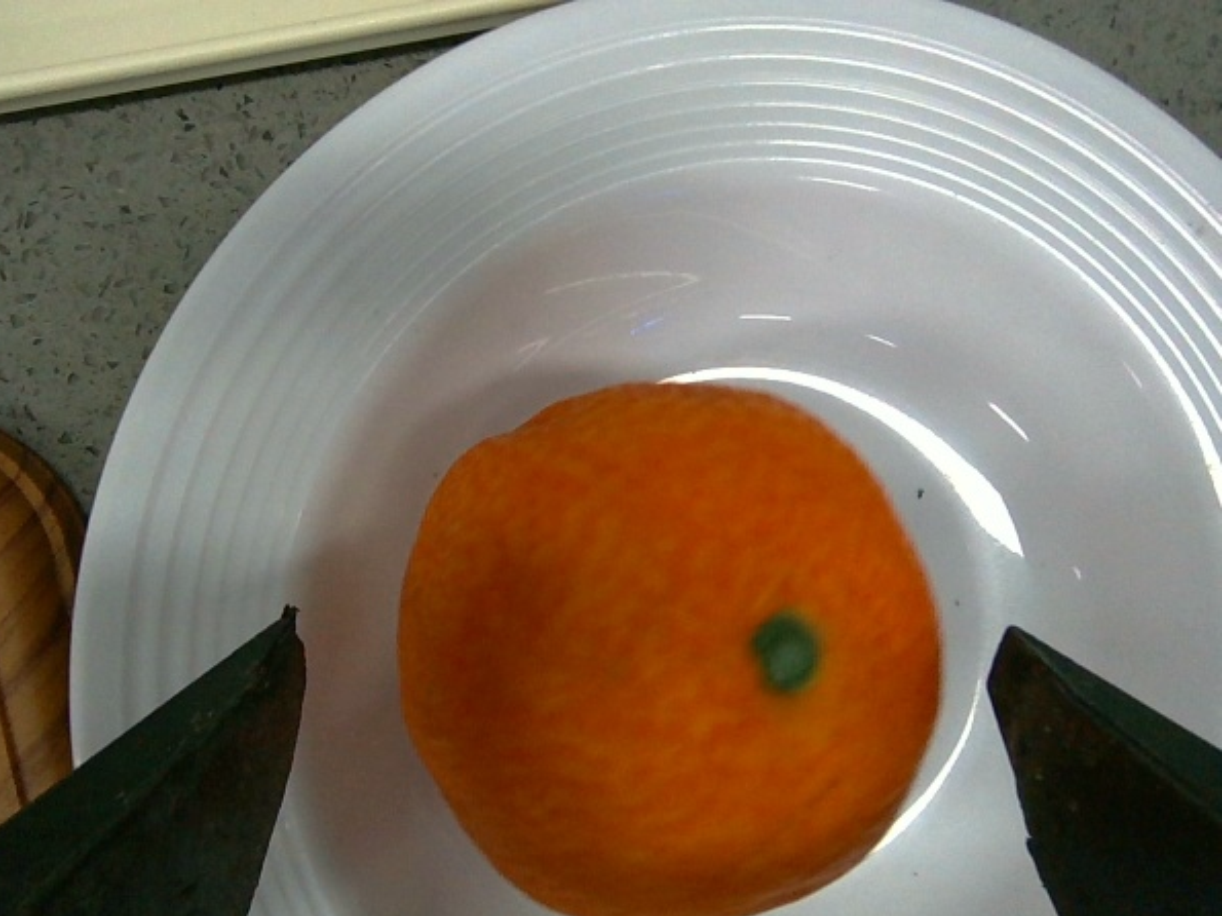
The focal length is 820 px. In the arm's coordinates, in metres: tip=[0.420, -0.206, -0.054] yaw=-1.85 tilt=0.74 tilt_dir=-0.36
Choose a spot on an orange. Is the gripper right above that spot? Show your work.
Orange: pixel (666, 654)
Where the gripper would land: (647, 653)
Gap right in the image: about -0.002 m
Gap up in the image: about -0.001 m
Image right, in the arm's axes = (cos(yaw), sin(yaw)) = (cos(-1.85), sin(-1.85)) = (-0.276, -0.961)
Image up, in the arm's axes = (-sin(yaw), cos(yaw)) = (0.961, -0.276)
Move = gap right * image right + gap up * image up = -0.002 * (-0.276, -0.961) + (-0.001) * (0.961, -0.276) = (0.000, 0.002) m
New position = tip + move = (0.420, -0.206) + (0.000, 0.002) = (0.420, -0.204) m
Distance to move = sqrt(0.000^2 + 0.002^2) = 0.002 m
Lined up (within 0.02 m)? 0.002 < 0.02, so yes
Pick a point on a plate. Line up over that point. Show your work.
Plate: pixel (522, 268)
Where the gripper would land: (647, 653)
Gap right in the image: about -0.017 m
Gap up in the image: about 0.062 m
Image right, in the arm's axes = (cos(yaw), sin(yaw)) = (cos(-1.85), sin(-1.85)) = (-0.276, -0.961)
Image up, in the arm's axes = (-sin(yaw), cos(yaw)) = (0.961, -0.276)
Move = gap right * image right + gap up * image up = -0.017 * (-0.276, -0.961) + 0.062 * (0.961, -0.276) = (0.064, -0.001) m
New position = tip + move = (0.420, -0.206) + (0.064, -0.001) = (0.484, -0.207) m
Distance to move = sqrt(0.064^2 + (-0.001)^2) = 0.064 m
Already lined up (within 0.02 m)? 0.064 >= 0.02, so no
